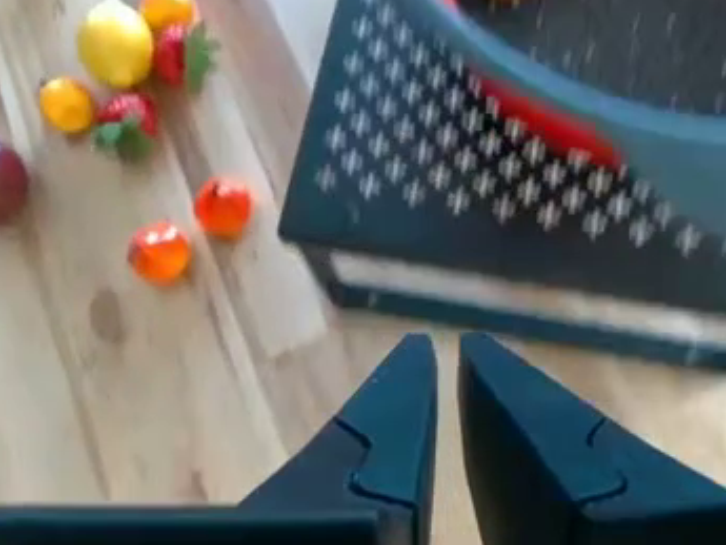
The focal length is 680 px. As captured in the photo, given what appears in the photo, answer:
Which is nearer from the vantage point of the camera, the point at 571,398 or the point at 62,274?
the point at 571,398

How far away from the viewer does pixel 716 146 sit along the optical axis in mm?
144

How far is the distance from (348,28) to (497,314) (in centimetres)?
17.2

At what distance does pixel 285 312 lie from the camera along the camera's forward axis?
0.373 m

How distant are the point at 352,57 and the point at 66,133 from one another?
9.28 inches

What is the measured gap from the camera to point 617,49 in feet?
0.802

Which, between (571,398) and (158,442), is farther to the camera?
(158,442)

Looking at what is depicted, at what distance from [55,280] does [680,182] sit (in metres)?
0.338

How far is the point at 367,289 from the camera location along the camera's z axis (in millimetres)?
370

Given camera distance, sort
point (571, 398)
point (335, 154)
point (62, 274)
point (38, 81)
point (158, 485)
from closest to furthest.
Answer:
point (571, 398) < point (335, 154) < point (158, 485) < point (62, 274) < point (38, 81)

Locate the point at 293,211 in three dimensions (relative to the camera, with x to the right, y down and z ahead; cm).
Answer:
(-2.4, -2.2, 24.1)

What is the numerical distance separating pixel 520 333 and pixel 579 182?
0.139 m

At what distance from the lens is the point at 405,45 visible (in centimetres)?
25.5

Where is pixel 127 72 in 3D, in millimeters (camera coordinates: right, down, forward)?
(-135, -115, 393)

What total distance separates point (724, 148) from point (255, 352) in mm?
271

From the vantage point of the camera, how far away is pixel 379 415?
0.249 ft

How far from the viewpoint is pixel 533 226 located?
0.232 m

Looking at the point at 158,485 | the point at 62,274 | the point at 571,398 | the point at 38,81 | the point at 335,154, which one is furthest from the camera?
the point at 38,81

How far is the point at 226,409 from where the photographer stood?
36.1 cm

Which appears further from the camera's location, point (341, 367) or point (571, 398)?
point (341, 367)

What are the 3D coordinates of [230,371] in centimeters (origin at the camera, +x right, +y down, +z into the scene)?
(-6.9, 5.2, 36.7)

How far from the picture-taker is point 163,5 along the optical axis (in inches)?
15.86

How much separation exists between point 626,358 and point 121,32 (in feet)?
1.083
